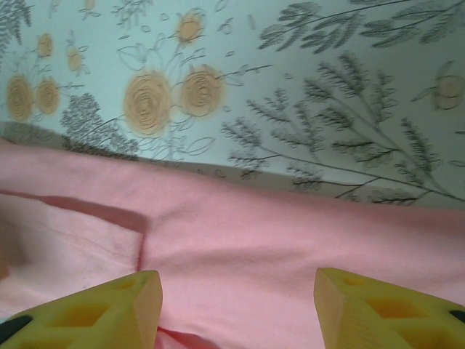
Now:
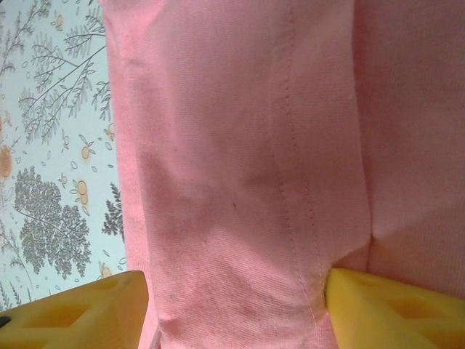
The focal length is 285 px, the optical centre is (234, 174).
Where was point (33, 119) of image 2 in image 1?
out of view
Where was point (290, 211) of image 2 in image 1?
out of view
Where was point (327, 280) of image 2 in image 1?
moved
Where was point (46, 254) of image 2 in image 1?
out of view
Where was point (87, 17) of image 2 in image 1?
out of view
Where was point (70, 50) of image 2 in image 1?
out of view
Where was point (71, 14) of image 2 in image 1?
out of view
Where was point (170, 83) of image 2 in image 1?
out of view
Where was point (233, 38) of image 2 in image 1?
out of view
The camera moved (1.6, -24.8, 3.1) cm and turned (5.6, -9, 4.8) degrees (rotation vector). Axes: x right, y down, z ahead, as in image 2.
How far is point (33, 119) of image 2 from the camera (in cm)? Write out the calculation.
Match in image 1: out of view, so can't triangulate
Depth by eye ≈ 22.7 cm
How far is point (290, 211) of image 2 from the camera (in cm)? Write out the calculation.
Match in image 1: out of view, so can't triangulate
Depth by eye ≈ 9.1 cm
